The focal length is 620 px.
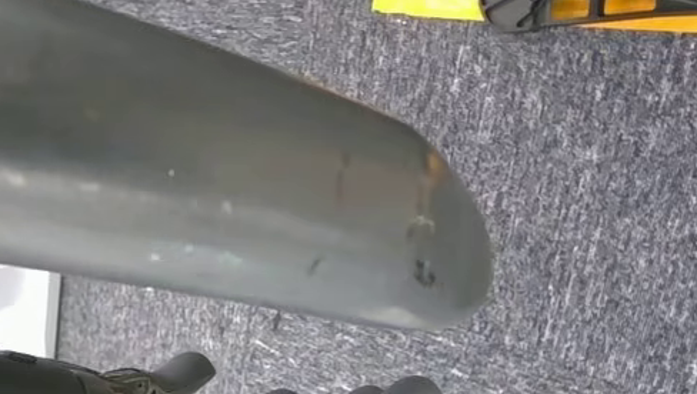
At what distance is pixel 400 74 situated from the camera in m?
0.710

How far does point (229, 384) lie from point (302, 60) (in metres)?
0.470

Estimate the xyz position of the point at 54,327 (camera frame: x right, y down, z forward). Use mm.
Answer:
(-593, 263, 1167)

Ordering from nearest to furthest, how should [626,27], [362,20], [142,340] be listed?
1. [626,27]
2. [362,20]
3. [142,340]

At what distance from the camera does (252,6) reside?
839mm

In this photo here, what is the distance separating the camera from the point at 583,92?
23.62 inches

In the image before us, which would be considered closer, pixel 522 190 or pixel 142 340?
pixel 522 190

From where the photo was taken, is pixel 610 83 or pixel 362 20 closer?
pixel 610 83

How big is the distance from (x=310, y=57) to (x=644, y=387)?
0.511 meters

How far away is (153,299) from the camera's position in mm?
977

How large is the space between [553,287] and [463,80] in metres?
0.229

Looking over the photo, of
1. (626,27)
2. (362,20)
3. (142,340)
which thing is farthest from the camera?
(142,340)

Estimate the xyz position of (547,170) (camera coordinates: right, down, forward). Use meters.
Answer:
(0.188, -0.024, 0.617)

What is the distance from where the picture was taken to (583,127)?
599mm

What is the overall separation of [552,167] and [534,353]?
7.18 inches

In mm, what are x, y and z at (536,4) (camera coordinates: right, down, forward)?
(169, -175, 602)

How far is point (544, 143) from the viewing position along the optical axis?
0.620 meters

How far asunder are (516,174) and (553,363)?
0.616 ft

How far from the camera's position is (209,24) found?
0.887 m

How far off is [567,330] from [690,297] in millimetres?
106

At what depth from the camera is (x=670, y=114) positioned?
22.01 inches

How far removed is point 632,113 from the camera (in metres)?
0.576
